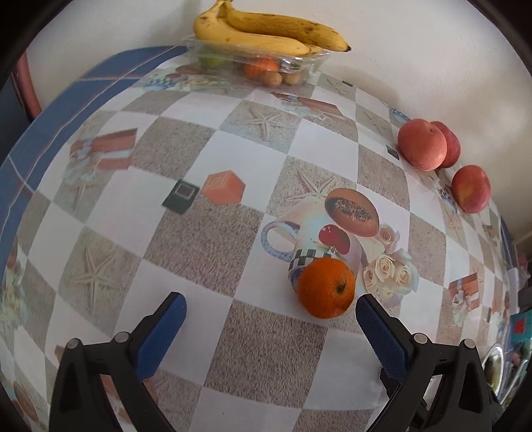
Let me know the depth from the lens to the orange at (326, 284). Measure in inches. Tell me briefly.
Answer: The orange at (326, 284) sits 4.1 in from the camera.
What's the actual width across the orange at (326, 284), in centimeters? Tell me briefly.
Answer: Edge to edge, the orange at (326, 284) spans 3.4 cm.
